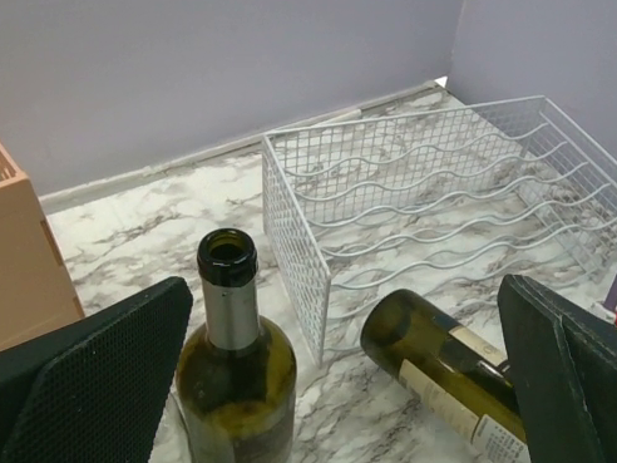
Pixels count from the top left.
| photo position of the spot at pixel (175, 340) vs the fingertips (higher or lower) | lower |
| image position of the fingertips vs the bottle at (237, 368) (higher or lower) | higher |
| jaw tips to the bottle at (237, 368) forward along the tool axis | 53 millimeters |
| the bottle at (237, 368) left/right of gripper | left |
